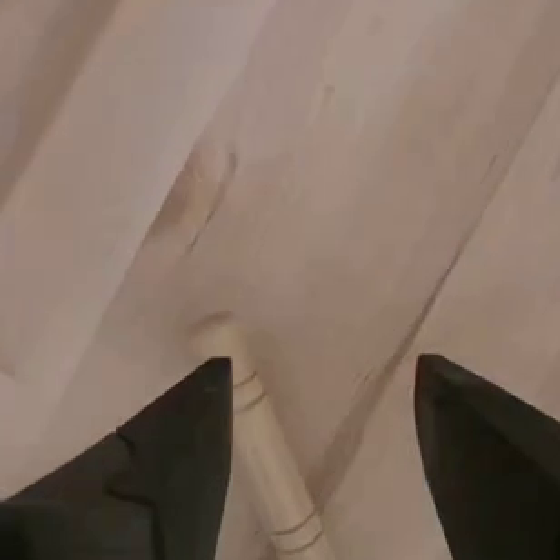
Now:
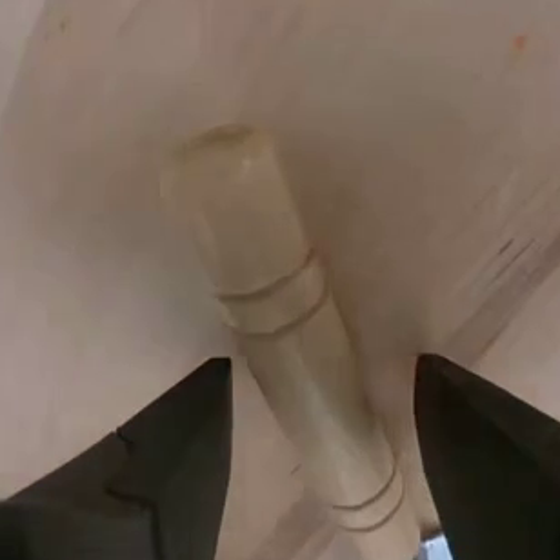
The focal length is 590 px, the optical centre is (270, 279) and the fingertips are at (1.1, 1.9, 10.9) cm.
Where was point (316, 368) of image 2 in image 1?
[269, 439]
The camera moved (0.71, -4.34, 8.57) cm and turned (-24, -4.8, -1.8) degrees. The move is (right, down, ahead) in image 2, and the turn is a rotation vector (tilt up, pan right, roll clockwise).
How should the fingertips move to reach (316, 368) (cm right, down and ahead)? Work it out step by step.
Match in image 1: (269, 439)
Lens distortion: small
Corrected for the turn = (269, 439) rotated by (24, 4.8, 1.8) degrees = (318, 188)
Parallax in y = 188 − 368 = -180 px
Pixels from centre = 188 − 279 = -91 px
Depth = (focal length × move down − pixels from centre × move ahead) / parallax = (590 × (-4.34) − (-91) × 8.57) / (-180) = (-2560.6 − (-779.87)) / (-180) = -1780.73 / (-180) = 9.9 cm
Right of the camera = (x − centre x) × depth / focal length = (316 − 270) × 9.9 / 590 = 0.8 cm
Down from the camera = (y − centre y) × depth / focal length = (368 − 279) × 9.9 / 590 = 1.5 cm
Offset = (right, down, depth) − fingertips = (0.8, 1.5, 9.9) − (1.1, 1.9, 10.9) = (-0.3, -0.4, -1.0) cm
Between the fingers? yes
